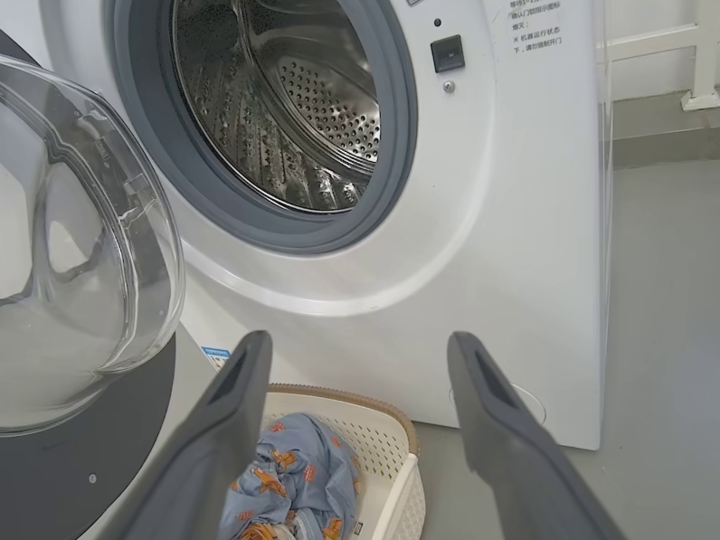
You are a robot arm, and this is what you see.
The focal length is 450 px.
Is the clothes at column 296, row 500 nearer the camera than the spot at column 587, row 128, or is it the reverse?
The closer one is the spot at column 587, row 128.

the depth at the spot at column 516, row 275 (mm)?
Approximately 368 mm.

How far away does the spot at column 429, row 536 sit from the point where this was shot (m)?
Close to 0.466 m.

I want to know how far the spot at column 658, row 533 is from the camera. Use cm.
40.8 cm.

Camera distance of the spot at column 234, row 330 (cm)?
About 60.2 cm from the camera.

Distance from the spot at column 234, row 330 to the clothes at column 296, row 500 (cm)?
They're about 23.5 cm apart.

